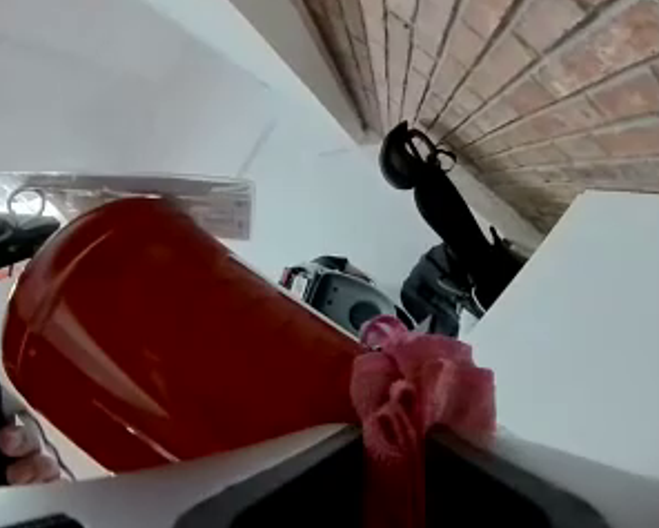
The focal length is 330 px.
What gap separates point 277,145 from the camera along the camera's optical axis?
2.567 m

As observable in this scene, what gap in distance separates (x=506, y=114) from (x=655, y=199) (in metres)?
0.294

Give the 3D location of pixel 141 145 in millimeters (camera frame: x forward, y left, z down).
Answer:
(2655, 1594, -963)

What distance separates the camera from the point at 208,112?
8.517 ft

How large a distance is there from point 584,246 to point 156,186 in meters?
0.543

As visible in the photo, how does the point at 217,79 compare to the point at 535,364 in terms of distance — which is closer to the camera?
the point at 535,364

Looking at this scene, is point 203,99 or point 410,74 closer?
point 410,74

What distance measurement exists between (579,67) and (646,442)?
375 mm

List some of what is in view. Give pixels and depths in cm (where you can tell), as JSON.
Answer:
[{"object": "cloth", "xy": [412, 399], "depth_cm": 10.0}, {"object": "red cylinder", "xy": [152, 333]}]

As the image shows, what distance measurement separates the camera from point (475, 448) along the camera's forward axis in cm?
7.7

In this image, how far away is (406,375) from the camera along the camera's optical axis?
0.105 meters

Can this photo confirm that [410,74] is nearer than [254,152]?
Yes

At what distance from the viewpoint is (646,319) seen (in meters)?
0.253

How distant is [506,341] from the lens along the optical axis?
19.03 inches

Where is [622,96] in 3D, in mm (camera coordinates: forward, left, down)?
(245, -294, -177)

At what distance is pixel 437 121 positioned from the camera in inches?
35.80

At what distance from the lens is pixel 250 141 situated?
8.468 feet

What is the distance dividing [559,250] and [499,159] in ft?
1.279
